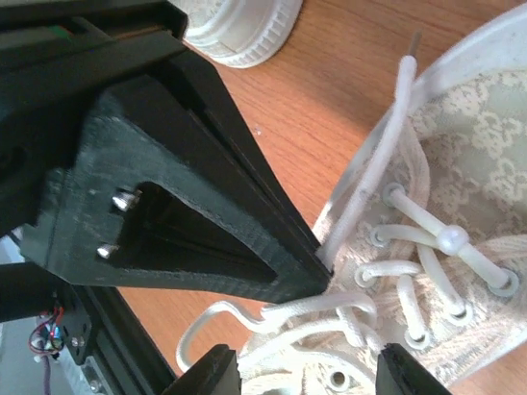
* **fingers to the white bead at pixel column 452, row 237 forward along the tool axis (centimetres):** 3
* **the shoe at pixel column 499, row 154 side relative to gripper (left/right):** right
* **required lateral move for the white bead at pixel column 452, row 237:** right
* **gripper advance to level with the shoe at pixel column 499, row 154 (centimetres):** 5
